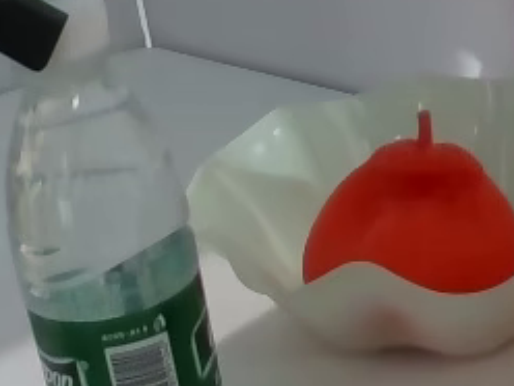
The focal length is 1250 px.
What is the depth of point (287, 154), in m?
0.60
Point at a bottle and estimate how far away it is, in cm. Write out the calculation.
Pixel: (102, 239)
Edges: (20, 276), (194, 237)
Size in the image = √((194 − 20)² + (276 − 237)²) = 178 px
Actual size ≈ 5.7 cm
Depth = focal length × actual size / size in the image = 1250 × 5.7 / 178 = 40.0 cm
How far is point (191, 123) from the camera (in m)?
0.81
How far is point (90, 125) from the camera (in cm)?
38.6
